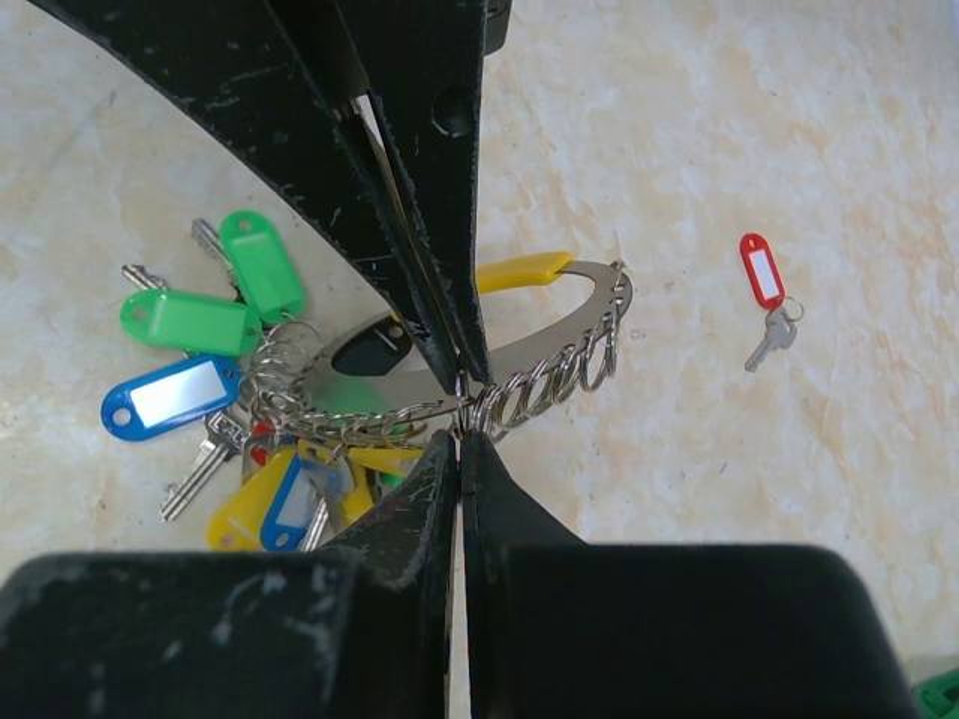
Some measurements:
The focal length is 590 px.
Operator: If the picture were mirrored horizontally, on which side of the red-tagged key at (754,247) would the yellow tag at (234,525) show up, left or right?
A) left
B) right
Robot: B) right
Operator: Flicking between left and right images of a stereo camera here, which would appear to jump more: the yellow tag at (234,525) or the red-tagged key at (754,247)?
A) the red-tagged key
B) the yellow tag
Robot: B) the yellow tag
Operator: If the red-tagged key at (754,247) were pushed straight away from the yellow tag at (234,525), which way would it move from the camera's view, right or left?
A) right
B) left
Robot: A) right
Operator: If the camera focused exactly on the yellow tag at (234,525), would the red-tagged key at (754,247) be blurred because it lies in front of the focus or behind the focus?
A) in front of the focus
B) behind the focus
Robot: B) behind the focus
